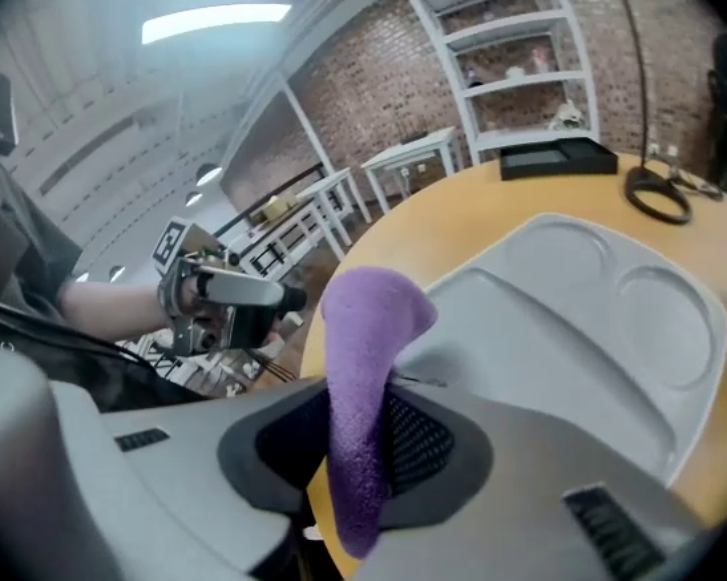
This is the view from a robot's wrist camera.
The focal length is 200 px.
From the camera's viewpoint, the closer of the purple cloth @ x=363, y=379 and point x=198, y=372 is the purple cloth @ x=363, y=379.
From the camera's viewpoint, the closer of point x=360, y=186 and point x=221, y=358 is point x=221, y=358.
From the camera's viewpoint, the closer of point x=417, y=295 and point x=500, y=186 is point x=417, y=295.
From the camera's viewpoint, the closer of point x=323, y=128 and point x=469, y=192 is point x=469, y=192.
